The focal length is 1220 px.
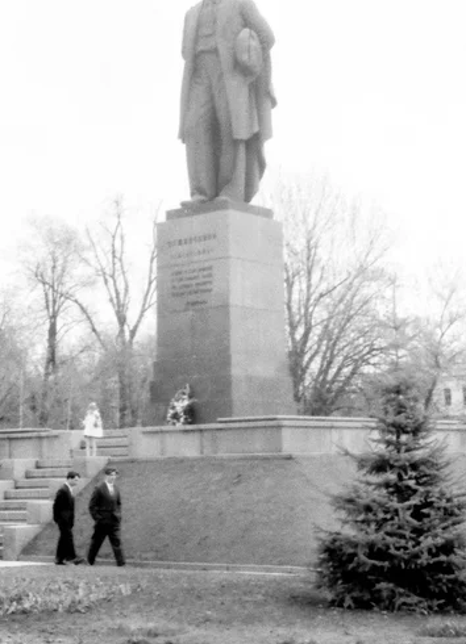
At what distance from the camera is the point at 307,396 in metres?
44.4

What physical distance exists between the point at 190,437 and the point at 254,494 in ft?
9.79

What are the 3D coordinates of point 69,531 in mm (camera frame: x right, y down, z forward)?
(-2351, 3012, 17517)

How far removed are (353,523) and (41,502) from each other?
29.5ft

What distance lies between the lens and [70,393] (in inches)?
1670

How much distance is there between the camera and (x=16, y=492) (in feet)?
70.6

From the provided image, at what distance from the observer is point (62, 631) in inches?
418

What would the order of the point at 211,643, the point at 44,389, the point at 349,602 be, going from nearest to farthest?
the point at 211,643, the point at 349,602, the point at 44,389

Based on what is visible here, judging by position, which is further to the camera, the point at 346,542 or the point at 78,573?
the point at 78,573

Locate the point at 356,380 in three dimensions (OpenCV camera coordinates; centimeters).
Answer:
(457, 218, 4516)

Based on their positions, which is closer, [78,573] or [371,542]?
[371,542]

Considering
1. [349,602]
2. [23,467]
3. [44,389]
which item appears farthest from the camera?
[44,389]

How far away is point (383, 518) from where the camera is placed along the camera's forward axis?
11.8 metres

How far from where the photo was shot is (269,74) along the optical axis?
24.0m

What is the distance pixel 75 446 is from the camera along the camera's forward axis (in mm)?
23880

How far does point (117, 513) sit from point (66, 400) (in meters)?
27.4

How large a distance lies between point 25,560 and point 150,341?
3246cm

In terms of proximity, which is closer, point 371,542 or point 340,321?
point 371,542

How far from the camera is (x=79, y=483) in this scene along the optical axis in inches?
811

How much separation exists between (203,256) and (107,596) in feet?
37.7

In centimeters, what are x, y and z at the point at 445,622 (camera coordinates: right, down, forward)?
(192, 271, 1098)

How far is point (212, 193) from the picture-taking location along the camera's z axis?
24.0 m

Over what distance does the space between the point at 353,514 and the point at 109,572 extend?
16.0 feet
